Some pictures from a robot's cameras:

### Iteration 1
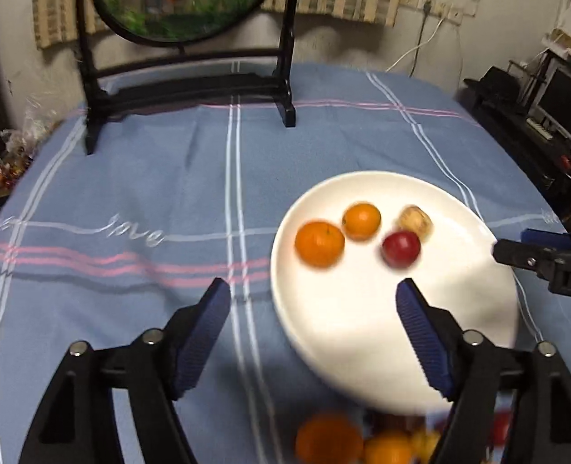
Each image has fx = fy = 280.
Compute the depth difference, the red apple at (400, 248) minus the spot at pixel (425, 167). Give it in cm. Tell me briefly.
Looks like -12.5cm.
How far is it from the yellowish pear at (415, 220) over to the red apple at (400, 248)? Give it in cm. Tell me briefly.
Estimated: 4.3cm.
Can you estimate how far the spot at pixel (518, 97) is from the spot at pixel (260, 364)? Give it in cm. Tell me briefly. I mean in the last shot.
It comes to 149.6cm.
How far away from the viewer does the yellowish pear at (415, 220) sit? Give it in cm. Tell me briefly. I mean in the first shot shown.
It's about 26.2cm away.

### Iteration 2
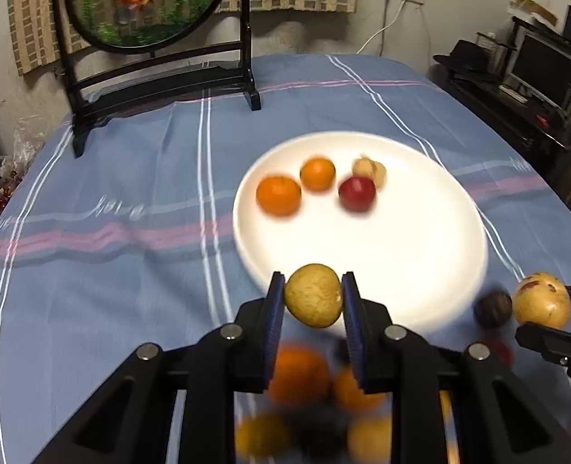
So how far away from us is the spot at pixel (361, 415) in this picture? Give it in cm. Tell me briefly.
It's 16.2cm away.
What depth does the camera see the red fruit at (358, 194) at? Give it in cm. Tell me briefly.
26.6cm from the camera.
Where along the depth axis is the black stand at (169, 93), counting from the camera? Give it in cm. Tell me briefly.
Looks like 43.4cm.
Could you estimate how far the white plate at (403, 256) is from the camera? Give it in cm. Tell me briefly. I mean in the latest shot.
It's 25.6cm away.

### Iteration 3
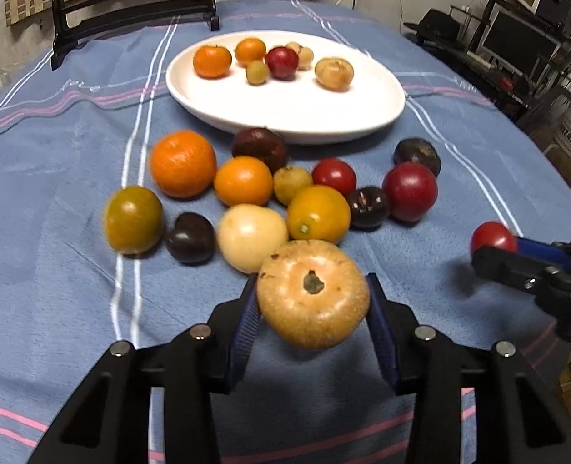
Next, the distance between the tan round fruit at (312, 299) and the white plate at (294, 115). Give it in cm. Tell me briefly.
roughly 20.0cm
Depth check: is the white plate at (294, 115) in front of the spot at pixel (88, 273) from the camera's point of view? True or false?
False.
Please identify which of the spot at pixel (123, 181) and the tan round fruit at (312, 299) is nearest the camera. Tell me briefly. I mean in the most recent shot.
the tan round fruit at (312, 299)

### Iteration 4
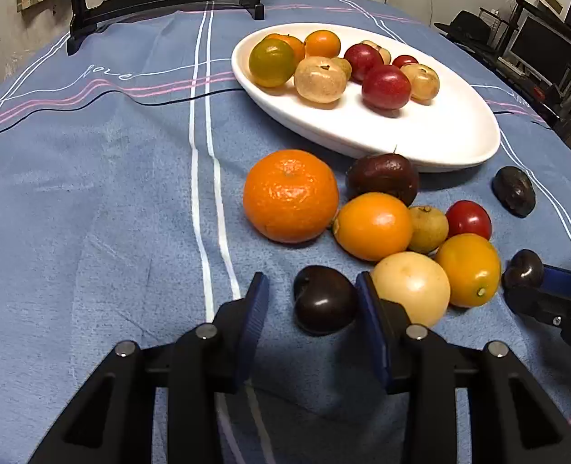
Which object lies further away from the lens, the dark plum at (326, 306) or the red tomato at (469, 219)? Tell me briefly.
The red tomato lies farther out.
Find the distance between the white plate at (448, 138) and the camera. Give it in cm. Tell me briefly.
Around 20.9cm.
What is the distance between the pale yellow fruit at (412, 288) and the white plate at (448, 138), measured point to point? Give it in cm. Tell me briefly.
That's roughly 17.8cm.

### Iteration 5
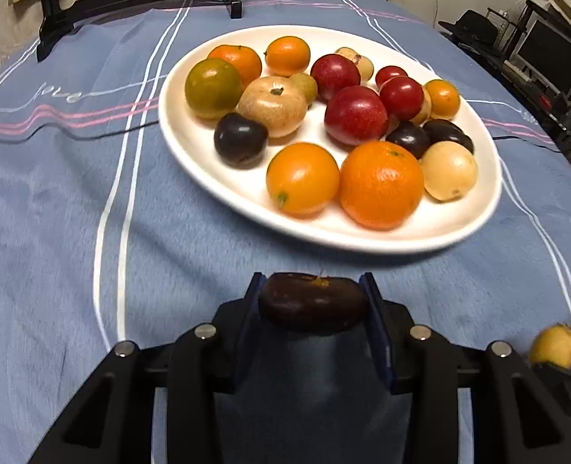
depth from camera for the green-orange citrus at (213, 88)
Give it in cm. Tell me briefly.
14.6cm, roughly.
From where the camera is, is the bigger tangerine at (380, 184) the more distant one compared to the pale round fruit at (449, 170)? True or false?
False.
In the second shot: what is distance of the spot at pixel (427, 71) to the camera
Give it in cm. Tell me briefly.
The depth is 112.0cm.
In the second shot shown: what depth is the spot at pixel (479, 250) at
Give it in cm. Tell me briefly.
Maybe 22.6cm.
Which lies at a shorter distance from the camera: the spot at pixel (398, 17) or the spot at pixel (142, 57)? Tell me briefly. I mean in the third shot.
The spot at pixel (142, 57), by the look of it.
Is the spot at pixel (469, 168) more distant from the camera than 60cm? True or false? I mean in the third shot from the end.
False.
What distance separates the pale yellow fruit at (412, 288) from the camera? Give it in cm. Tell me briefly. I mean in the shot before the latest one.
Estimated at 10.2cm.
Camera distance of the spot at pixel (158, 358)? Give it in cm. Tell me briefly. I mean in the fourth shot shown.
Roughly 7.1cm from the viewpoint.
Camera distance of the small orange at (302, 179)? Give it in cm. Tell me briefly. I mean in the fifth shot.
Maybe 12.1cm.
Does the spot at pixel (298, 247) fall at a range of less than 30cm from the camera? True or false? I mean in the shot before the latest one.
True.
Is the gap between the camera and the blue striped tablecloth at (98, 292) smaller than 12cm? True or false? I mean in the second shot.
False.
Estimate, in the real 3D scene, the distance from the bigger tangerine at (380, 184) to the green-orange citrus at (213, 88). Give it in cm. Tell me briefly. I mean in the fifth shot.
Roughly 11.1cm in a straight line.
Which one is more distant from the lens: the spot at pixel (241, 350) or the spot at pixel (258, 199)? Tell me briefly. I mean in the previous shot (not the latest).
The spot at pixel (258, 199) is the farther one.
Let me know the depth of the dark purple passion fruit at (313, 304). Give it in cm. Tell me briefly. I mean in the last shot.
Depth: 9.0cm.
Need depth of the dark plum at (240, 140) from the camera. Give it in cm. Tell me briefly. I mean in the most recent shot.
Looks like 14.2cm.
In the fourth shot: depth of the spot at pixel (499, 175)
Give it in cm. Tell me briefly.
Maybe 17.6cm.
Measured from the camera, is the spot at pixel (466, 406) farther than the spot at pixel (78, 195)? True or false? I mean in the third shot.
False.
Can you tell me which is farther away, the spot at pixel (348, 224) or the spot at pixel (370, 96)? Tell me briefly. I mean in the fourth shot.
The spot at pixel (370, 96) is the farther one.
